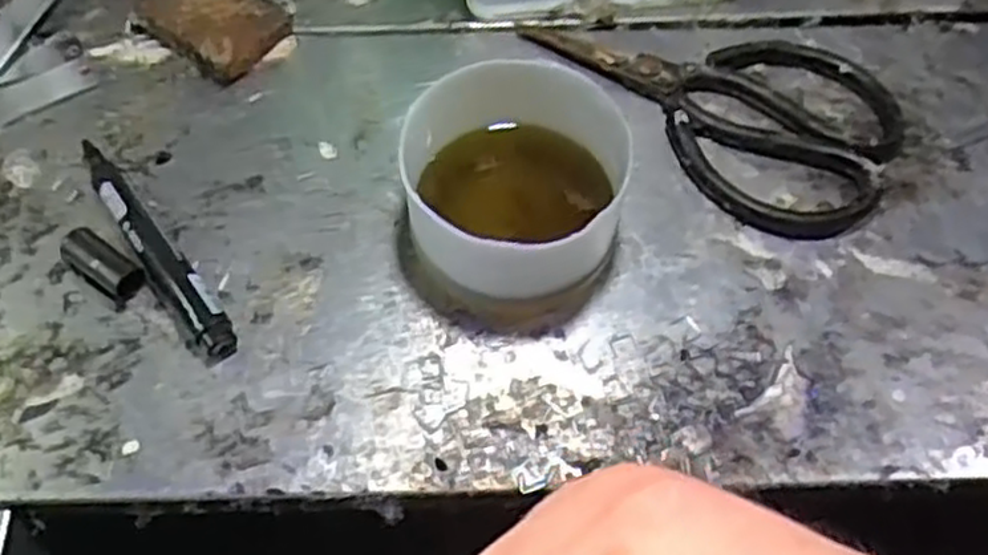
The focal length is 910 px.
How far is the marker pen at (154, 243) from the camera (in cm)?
39.3
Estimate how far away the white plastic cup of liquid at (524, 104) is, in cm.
38.3
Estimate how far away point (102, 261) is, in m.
0.38
